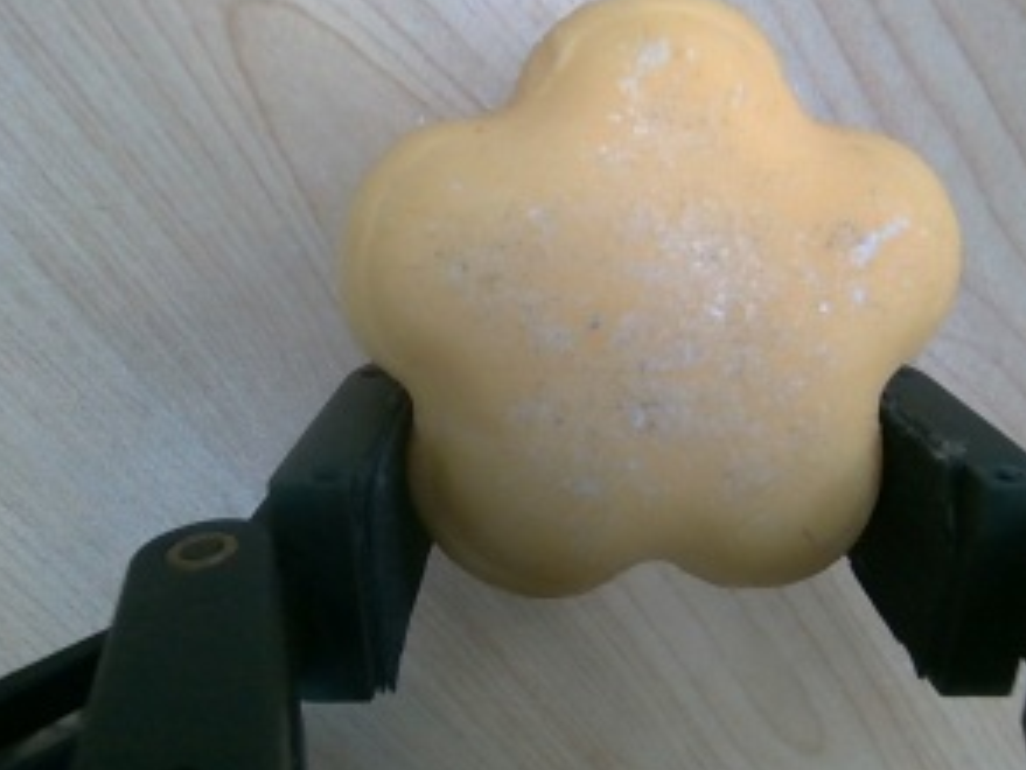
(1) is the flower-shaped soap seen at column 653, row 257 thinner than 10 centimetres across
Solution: Yes
